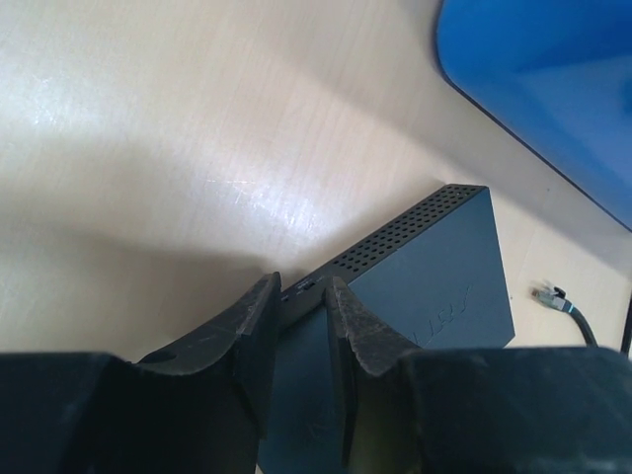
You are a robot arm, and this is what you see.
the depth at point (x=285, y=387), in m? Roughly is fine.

0.14 m.

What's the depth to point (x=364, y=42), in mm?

170 mm.

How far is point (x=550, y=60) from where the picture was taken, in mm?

144 mm.

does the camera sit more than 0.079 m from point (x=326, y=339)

Yes.

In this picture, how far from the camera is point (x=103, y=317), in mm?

132 mm.

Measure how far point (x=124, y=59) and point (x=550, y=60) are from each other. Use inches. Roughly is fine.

6 in.

